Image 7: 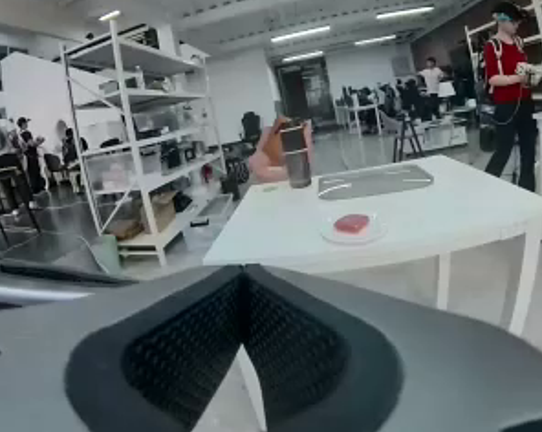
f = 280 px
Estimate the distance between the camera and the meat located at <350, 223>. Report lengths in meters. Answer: approx. 0.64m
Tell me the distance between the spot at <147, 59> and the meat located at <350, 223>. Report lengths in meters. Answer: approx. 2.77m
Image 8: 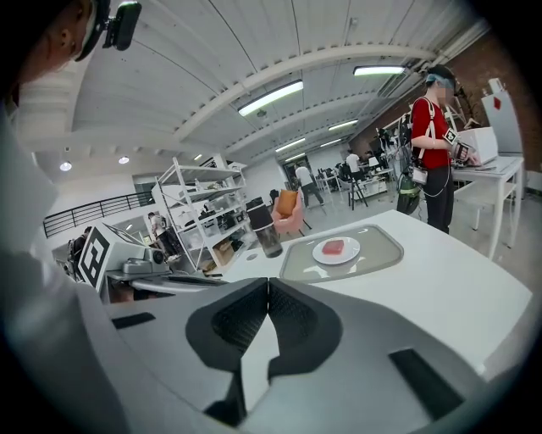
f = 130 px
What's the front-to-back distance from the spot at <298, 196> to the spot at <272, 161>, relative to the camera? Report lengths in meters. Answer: approx. 2.66m
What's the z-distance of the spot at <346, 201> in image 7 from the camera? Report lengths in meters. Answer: approx. 0.82m
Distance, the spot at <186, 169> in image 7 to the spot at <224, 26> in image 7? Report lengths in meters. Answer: approx. 3.19m
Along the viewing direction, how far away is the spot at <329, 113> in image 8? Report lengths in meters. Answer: approx. 3.38m
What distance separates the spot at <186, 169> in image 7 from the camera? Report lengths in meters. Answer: approx. 2.78m
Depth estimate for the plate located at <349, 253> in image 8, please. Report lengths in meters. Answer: approx. 0.35m
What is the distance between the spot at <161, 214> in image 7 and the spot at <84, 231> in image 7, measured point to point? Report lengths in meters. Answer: approx. 0.82m
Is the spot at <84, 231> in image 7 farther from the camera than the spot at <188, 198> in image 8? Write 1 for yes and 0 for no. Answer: 1
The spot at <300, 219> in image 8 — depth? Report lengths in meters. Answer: approx. 2.32m
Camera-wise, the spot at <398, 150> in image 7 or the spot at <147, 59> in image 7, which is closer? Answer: the spot at <147, 59> in image 7
